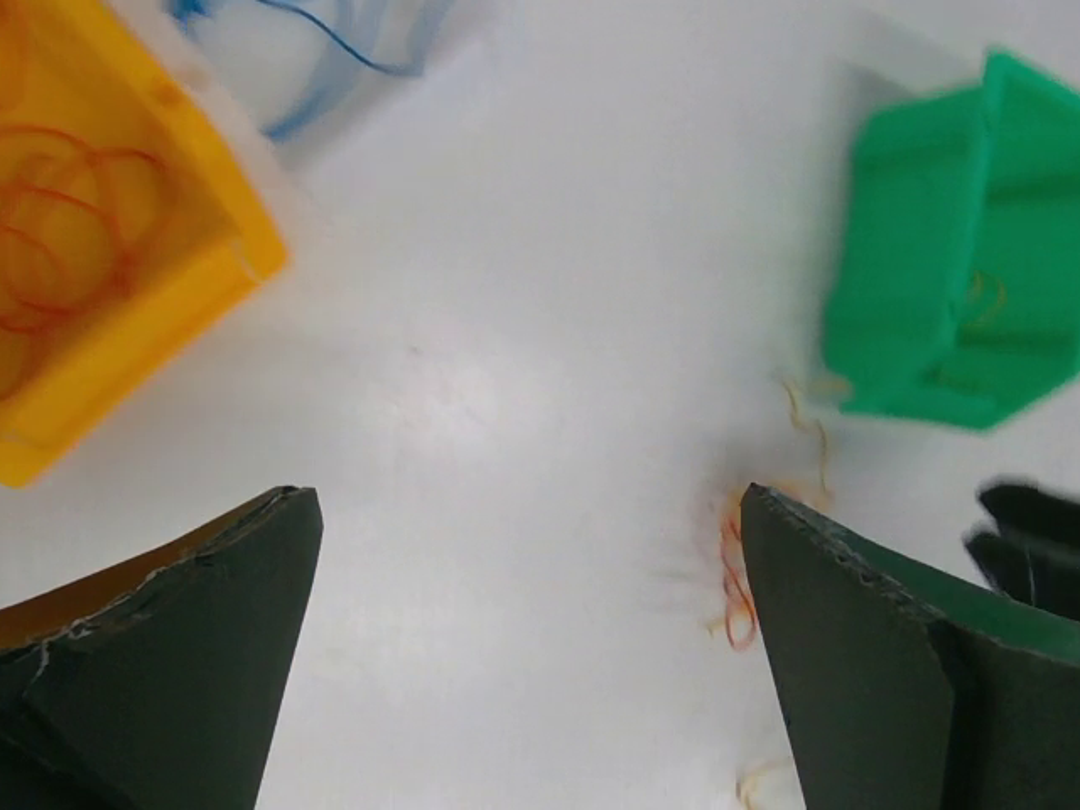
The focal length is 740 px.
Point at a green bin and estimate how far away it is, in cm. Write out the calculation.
Location: (939, 235)
Edge pixels: (938, 422), (1007, 54)
Apparent span = √((1007 - 938)² + (422 - 54)²) = 374 px
Real span ≈ 18.8 cm
Distance = focal length × real span / apparent span = 740 × 18.8 / 374 = 37.2 cm
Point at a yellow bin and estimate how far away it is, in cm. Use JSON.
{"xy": [44, 232], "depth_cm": 25.6}
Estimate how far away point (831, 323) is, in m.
0.412
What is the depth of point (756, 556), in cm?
14.1
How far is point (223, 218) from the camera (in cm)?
24.5
